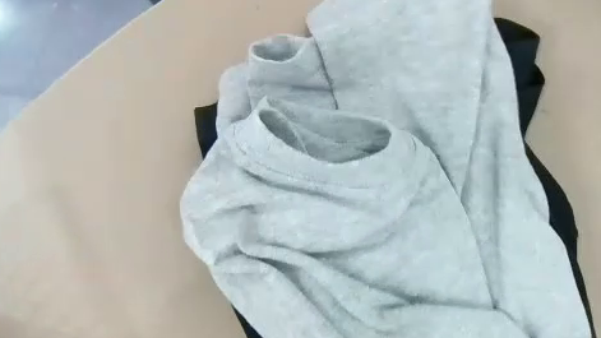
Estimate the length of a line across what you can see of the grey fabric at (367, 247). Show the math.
Real size ≈ 18.2 cm
Edge pixels: (240, 311), (530, 166)
Apparent size = √((530 - 240)² + (311 - 166)²) = 324 px
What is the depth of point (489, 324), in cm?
25.5
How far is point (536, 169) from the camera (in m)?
0.287
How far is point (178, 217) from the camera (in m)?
0.284
